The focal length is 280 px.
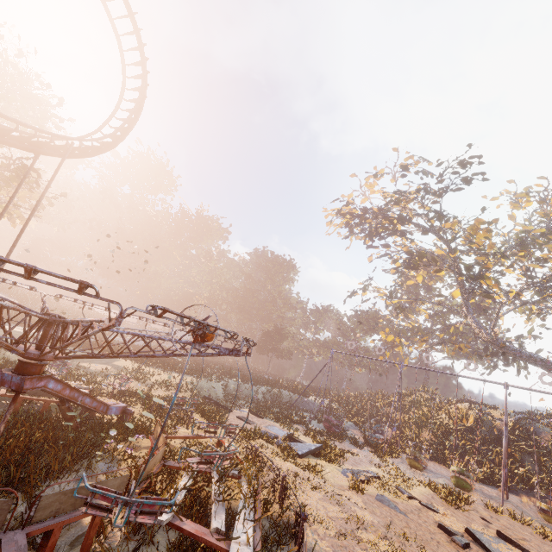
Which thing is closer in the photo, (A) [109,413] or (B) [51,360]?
(B) [51,360]

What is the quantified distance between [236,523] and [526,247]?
3608 cm

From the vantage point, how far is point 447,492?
42.1ft

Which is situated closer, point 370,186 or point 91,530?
point 91,530

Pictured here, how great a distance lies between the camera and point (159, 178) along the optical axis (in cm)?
6694

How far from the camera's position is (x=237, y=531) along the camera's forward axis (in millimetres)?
4871

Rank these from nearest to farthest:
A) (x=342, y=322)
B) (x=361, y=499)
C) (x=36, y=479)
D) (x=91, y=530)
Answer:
1. (x=91, y=530)
2. (x=36, y=479)
3. (x=361, y=499)
4. (x=342, y=322)

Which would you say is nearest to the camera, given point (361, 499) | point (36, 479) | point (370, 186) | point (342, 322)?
point (36, 479)

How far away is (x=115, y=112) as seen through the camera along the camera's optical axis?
19438 mm

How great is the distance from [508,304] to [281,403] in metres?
26.9

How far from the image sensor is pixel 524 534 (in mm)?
11234

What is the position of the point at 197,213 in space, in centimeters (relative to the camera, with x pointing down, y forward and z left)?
(-1786, 7881, 2229)

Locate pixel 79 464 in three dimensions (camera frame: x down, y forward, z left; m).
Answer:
(4.71, 6.90, 4.90)

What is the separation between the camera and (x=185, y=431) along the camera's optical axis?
458 inches

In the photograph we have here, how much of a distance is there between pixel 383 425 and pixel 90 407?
21.0 meters

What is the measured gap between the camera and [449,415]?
84.4 ft

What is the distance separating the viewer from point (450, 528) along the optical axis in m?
9.66

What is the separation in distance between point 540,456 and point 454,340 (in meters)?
17.5

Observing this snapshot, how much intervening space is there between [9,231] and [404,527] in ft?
296

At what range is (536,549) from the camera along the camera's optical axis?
1009cm

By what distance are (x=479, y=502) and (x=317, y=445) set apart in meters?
9.38

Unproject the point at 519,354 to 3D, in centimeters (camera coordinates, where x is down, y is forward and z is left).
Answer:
(702, 2456, -2168)

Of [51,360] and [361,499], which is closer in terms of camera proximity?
[51,360]
